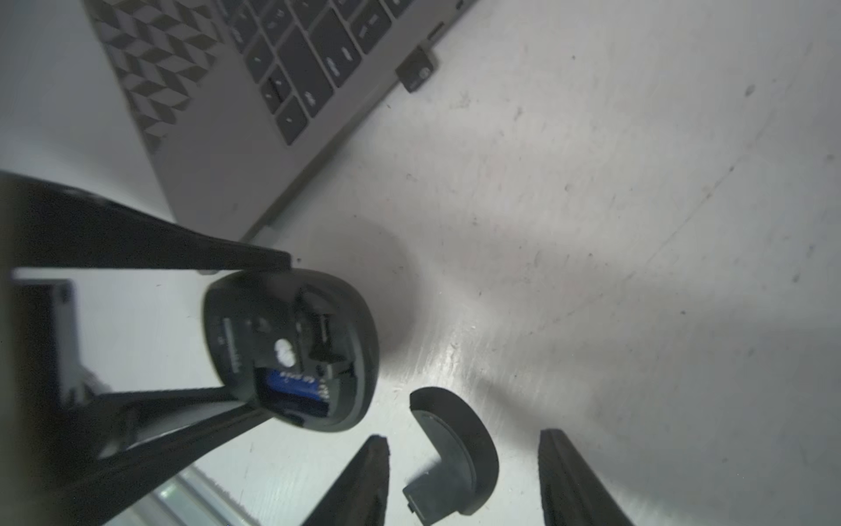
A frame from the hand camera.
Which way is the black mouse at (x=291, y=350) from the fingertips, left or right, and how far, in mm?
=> Maybe 61 mm left.
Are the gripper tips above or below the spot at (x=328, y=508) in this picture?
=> In the picture, the gripper tips are above the spot at (x=328, y=508).
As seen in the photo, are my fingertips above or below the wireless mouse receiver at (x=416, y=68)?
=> The fingertips appear below the wireless mouse receiver at (x=416, y=68) in the photo.
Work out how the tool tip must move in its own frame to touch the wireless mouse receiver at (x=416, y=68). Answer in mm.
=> Move the gripper 8 mm left, 104 mm up and 87 mm forward.
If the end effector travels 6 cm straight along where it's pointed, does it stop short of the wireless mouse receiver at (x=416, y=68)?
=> Yes.
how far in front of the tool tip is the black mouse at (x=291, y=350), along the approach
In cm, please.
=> The black mouse at (x=291, y=350) is 3.6 cm ahead.
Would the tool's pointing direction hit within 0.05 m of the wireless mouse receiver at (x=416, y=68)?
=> No.
